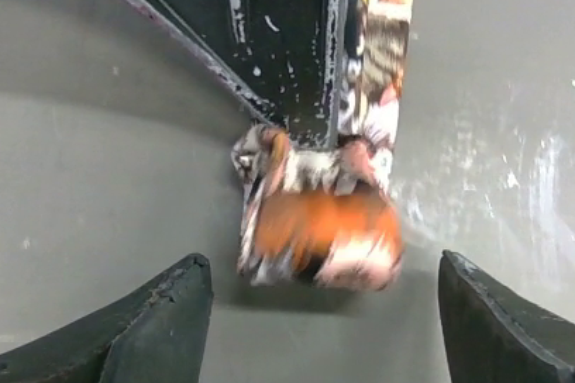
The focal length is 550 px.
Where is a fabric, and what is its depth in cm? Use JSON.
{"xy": [319, 216], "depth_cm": 13.5}
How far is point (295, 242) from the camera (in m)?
0.132
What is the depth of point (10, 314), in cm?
14.7
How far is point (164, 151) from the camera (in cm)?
15.7
